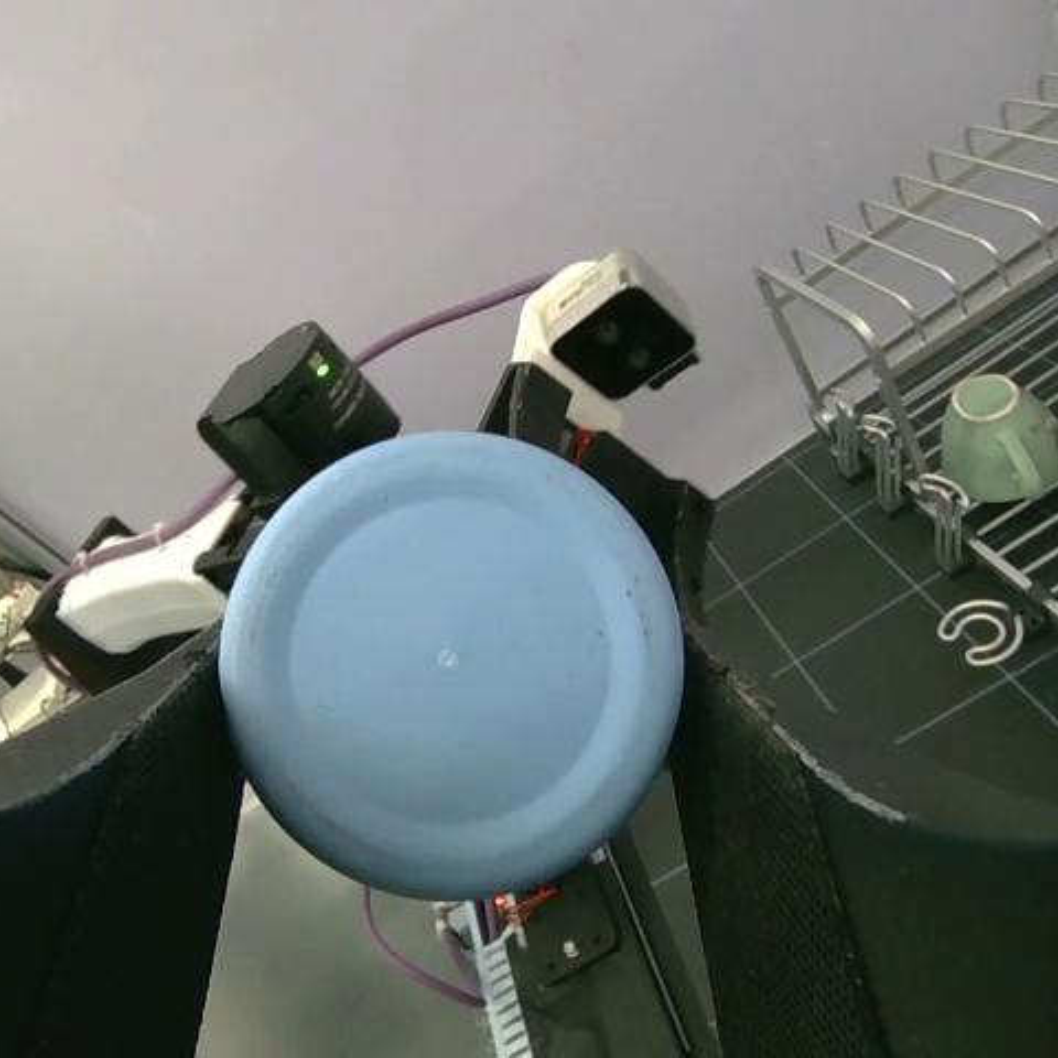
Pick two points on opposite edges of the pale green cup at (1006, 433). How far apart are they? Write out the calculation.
Real span: about 8.8 cm
Endpoints: (1006, 378), (1006, 501)
Span in the image = 501 - 378 = 123 px
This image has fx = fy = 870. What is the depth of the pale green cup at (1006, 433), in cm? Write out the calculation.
Distance = focal length * real span / span in the image = 870 * 8.8 / 123 = 62.2 cm
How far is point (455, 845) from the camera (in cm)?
10.6
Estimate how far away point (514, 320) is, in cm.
77.4
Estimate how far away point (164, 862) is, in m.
0.100
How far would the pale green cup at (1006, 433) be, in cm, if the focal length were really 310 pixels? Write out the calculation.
Distance = focal length * real span / span in the image = 310 * 8.8 / 123 = 22.2 cm
